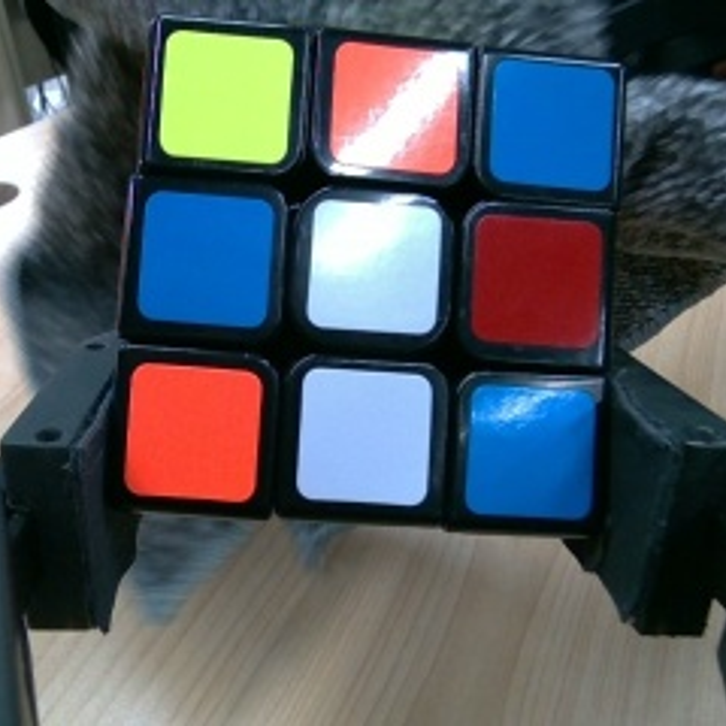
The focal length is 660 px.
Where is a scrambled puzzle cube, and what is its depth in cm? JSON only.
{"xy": [364, 325], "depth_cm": 8.4}
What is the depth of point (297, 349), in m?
0.085
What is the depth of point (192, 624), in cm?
19.5
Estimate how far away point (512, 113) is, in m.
0.084
